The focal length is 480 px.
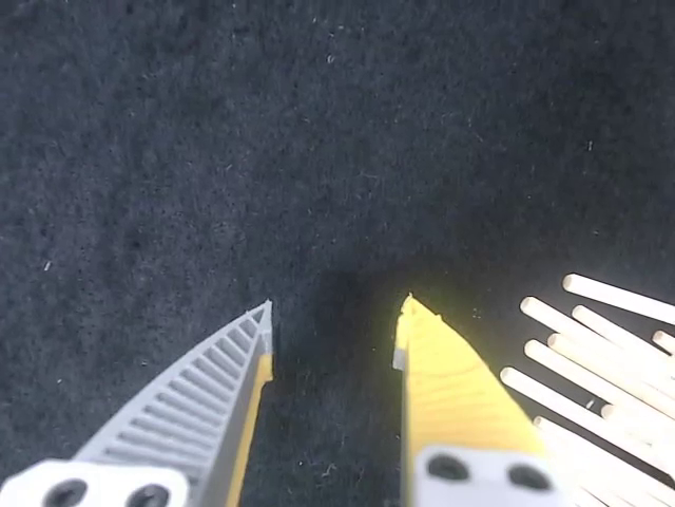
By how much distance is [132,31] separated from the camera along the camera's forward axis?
0.431 feet

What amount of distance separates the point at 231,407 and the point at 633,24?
0.488 feet

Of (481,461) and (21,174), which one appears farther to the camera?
(21,174)

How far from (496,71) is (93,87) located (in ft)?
0.370

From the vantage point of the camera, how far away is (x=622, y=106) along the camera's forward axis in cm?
14.0

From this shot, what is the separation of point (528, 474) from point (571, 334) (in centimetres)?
8.1

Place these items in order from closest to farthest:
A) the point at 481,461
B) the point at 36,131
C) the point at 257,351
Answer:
the point at 481,461
the point at 257,351
the point at 36,131

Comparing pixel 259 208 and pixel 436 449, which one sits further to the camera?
pixel 259 208

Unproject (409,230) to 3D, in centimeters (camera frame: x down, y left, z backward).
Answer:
(-0.5, -2.5, -14.2)

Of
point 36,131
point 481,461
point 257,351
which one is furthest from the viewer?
point 36,131

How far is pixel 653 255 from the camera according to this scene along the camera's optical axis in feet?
0.478

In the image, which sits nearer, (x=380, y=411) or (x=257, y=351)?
(x=257, y=351)

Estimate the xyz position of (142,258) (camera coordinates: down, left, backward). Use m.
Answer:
(0.003, 0.053, -0.140)

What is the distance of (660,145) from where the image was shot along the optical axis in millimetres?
142

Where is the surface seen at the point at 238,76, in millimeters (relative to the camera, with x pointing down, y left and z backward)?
(-47, 24, -134)

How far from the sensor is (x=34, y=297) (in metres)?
0.141

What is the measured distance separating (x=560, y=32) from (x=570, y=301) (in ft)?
0.256

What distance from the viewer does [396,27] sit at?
13.4 cm

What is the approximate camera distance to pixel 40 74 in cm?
13.2

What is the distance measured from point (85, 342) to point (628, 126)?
17.1 centimetres

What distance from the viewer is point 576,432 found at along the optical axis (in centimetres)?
15.2

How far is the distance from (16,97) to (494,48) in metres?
0.134

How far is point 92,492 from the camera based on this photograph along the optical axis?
0.227 ft
